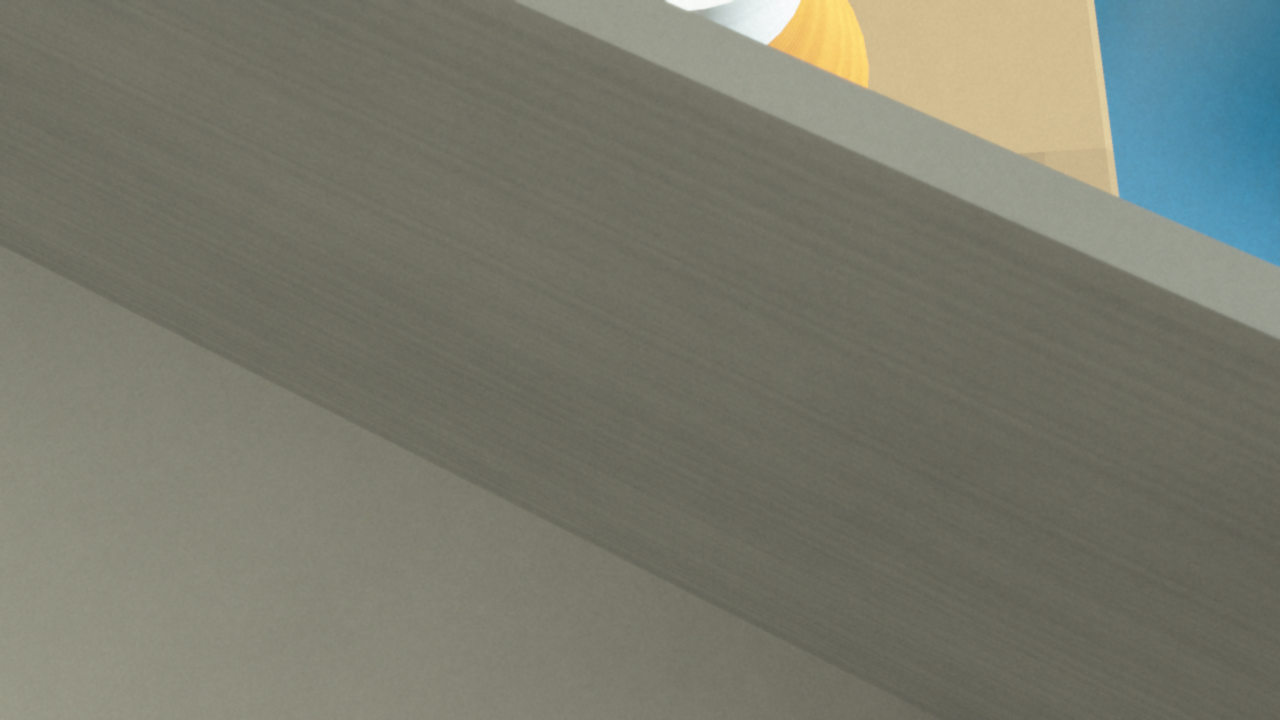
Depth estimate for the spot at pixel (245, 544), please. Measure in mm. The spot at pixel (245, 544) sits about 260 mm away.
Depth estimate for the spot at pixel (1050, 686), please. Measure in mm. The spot at pixel (1050, 686) sits about 194 mm away.
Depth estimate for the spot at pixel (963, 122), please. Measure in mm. The spot at pixel (963, 122) sits about 288 mm away.
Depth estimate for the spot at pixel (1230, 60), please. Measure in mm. The spot at pixel (1230, 60) sits about 1004 mm away.
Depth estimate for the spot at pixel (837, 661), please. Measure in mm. The spot at pixel (837, 661) sits about 247 mm away.
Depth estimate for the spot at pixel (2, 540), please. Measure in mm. The spot at pixel (2, 540) sits about 261 mm away.
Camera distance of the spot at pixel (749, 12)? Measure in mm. Close to 159 mm.
